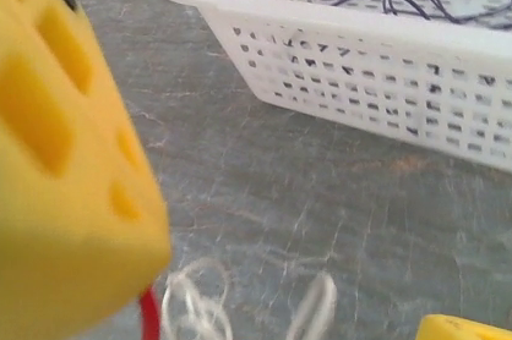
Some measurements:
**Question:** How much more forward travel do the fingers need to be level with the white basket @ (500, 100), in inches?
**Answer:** 4.8

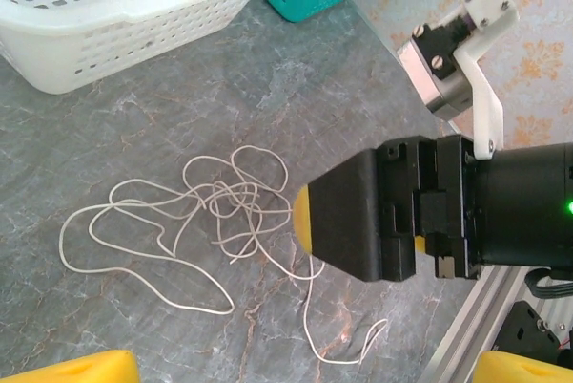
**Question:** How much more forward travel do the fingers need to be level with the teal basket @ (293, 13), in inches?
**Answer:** 15.9

